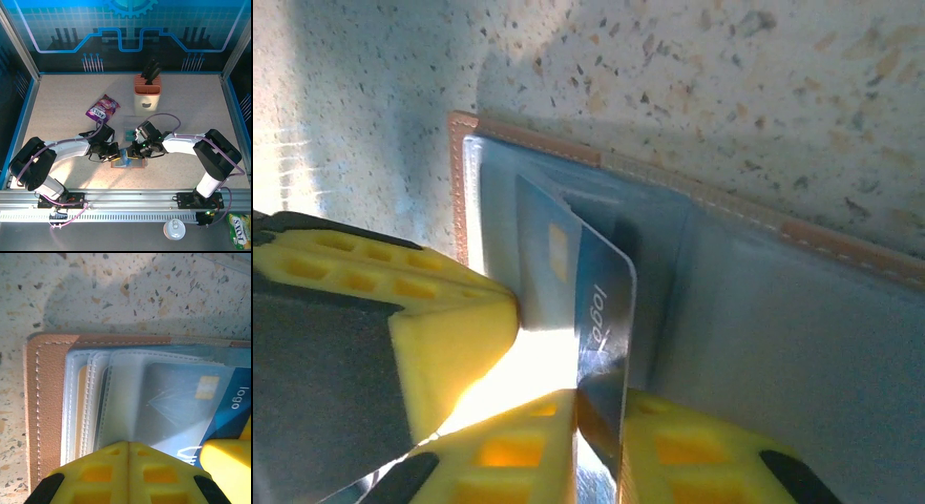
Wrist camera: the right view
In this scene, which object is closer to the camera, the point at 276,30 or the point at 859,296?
the point at 859,296

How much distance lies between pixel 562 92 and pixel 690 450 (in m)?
0.08

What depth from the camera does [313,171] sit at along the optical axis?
262 mm

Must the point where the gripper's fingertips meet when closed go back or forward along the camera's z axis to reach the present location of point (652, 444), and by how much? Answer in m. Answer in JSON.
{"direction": "back", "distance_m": 0.028}

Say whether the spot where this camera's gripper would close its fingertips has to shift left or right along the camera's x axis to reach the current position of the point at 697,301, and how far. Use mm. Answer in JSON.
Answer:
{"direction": "right", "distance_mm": 21}

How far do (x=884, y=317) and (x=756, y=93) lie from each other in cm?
4.2

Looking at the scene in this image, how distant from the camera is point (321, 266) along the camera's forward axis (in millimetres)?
96

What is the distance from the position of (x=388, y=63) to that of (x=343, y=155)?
0.09m

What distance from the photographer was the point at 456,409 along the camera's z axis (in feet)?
0.34

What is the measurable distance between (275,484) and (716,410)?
0.10 meters

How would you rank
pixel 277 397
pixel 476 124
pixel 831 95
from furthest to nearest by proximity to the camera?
pixel 476 124
pixel 277 397
pixel 831 95

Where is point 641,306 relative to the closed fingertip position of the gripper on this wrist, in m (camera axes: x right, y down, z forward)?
(0.010, -0.023, 0.001)

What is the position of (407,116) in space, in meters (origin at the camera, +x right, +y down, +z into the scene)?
(-0.069, -0.053, 0.154)

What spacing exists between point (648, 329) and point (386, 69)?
13.9 centimetres

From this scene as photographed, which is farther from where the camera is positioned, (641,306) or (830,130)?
(641,306)

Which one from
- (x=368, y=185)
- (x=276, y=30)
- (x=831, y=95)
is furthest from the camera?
(x=276, y=30)

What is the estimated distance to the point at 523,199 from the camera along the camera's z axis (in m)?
0.11

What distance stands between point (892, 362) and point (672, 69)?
0.207 feet

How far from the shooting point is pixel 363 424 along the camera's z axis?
0.296 ft

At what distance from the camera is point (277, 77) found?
0.25 m

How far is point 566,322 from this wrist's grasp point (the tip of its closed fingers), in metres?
0.02

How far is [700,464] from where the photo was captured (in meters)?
0.06

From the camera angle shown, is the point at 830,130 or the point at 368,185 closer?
the point at 830,130

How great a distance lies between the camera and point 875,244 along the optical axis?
6.4cm

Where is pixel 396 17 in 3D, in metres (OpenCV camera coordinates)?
(-0.066, -0.081, 0.138)

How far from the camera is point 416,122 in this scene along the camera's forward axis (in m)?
0.15

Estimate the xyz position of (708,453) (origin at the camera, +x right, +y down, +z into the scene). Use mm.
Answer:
(20, 34, 70)
